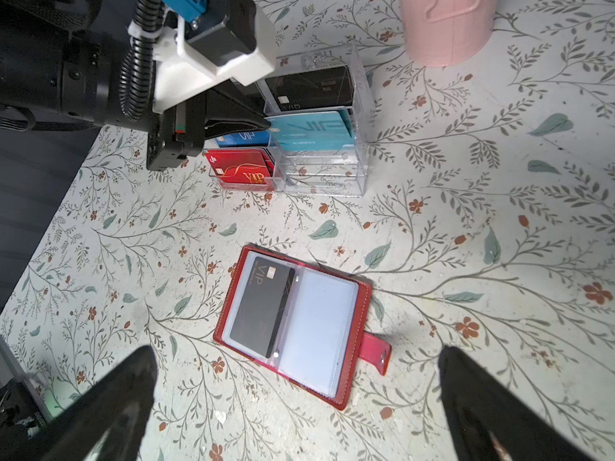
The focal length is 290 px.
Gripper's leading side when heading for the red VIP card at pixel (238, 166), camera view: right or left? -> left
As the camera sees it, are both 'the gripper isn't left of the red VIP card at pixel (238, 166)' and 'the red VIP card at pixel (238, 166) isn't right of the gripper' true? -> yes
